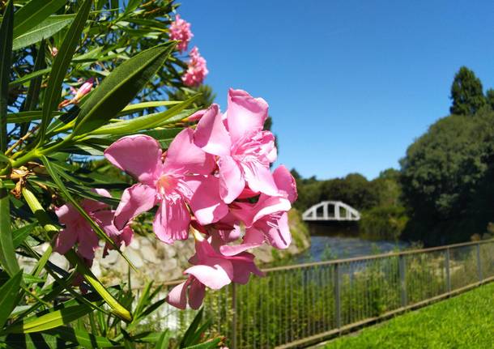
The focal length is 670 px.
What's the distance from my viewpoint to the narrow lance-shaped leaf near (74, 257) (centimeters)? 35.3cm
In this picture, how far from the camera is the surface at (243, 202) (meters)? 0.353m
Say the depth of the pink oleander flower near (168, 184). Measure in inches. 13.9in
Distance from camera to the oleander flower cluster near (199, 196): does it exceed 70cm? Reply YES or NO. NO
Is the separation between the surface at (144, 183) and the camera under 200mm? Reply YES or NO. NO
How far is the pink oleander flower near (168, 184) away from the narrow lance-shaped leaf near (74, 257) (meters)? 0.062m
